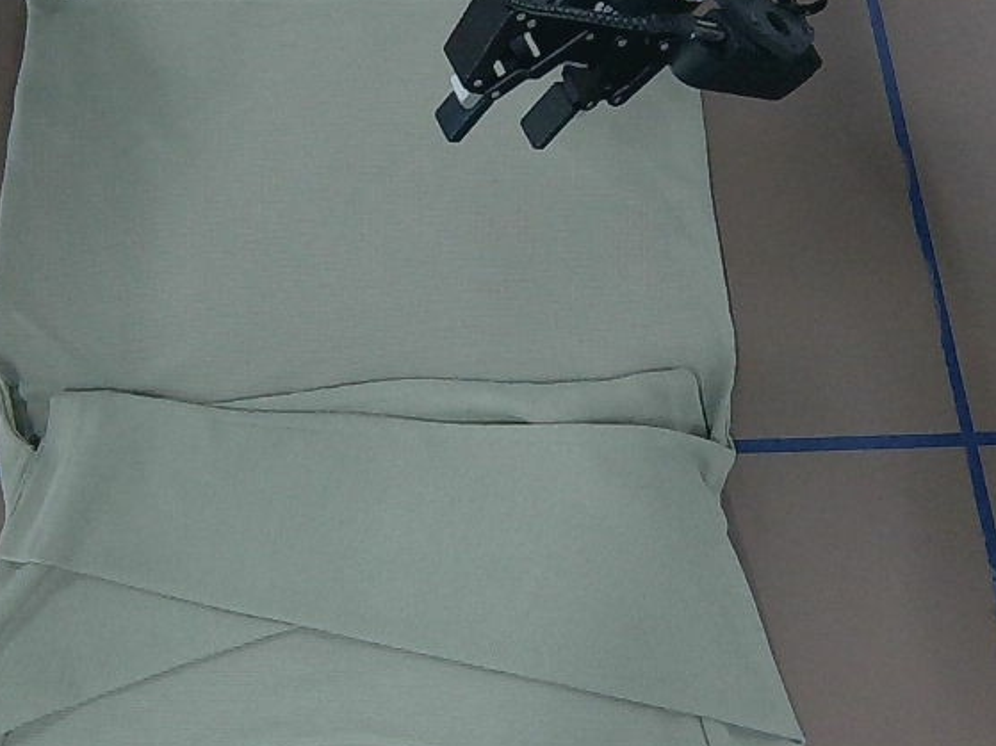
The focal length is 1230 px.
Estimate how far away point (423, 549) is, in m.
0.798
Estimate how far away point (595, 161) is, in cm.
93.3
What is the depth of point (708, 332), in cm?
87.8
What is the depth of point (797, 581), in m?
0.811
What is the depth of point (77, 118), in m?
0.925
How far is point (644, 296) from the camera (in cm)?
88.7
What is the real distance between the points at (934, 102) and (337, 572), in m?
0.589
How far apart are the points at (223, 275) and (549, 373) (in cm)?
24.3
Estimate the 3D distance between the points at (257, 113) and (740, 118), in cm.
37.5
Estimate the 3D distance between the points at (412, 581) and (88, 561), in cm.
20.7
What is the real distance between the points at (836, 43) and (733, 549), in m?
0.437
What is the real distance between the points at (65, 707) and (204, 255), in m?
0.315
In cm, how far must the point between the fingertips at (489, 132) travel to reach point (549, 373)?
21.4
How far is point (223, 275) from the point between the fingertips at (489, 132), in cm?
26.8
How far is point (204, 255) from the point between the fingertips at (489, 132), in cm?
27.9
